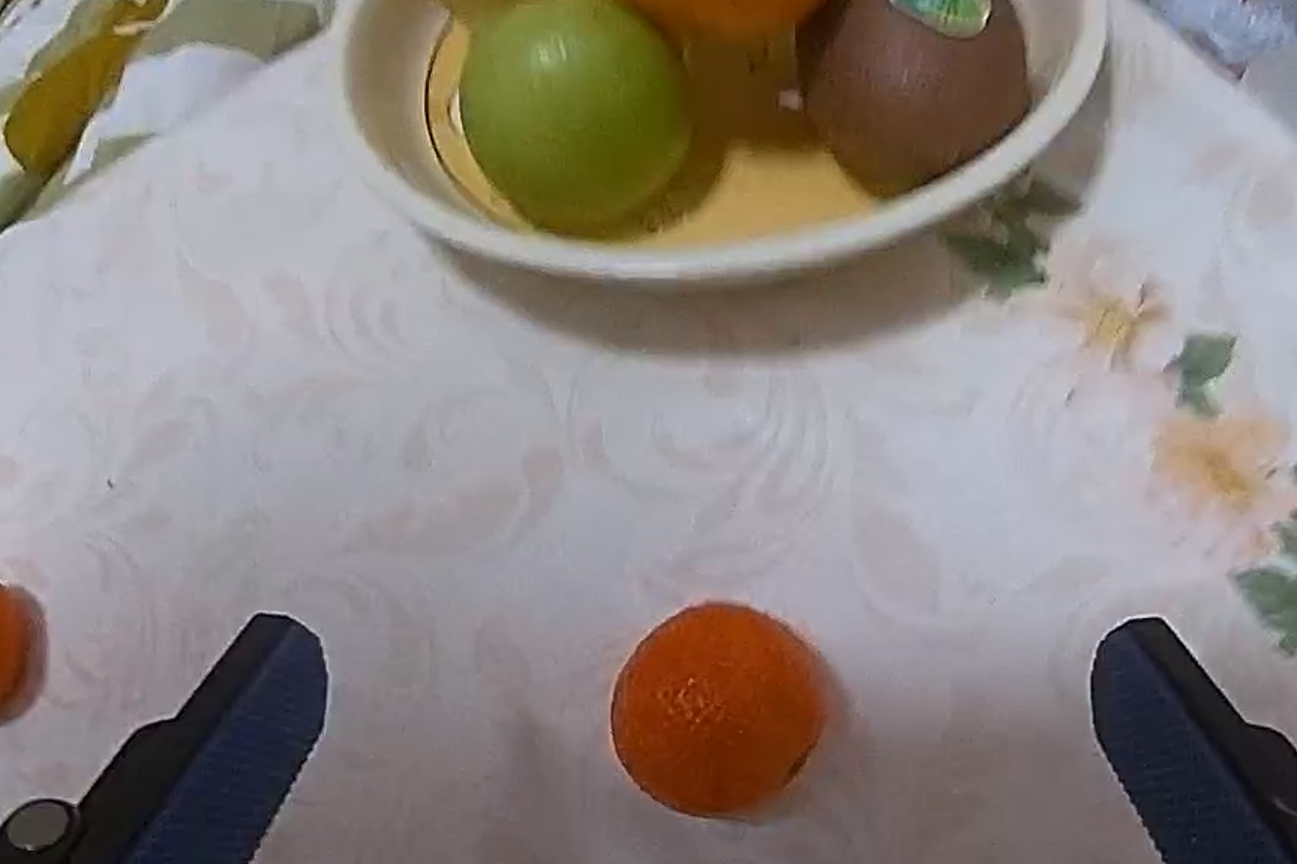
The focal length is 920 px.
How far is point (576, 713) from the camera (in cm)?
16.3
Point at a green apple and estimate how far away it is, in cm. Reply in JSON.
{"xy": [573, 104], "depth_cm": 18.1}
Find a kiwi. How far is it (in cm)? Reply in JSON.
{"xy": [918, 66], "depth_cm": 17.5}
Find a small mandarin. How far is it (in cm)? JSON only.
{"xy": [720, 707], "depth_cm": 13.2}
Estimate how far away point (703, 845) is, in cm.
14.8
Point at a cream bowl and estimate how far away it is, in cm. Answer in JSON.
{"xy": [401, 126], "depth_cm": 22.3}
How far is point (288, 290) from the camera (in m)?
0.223
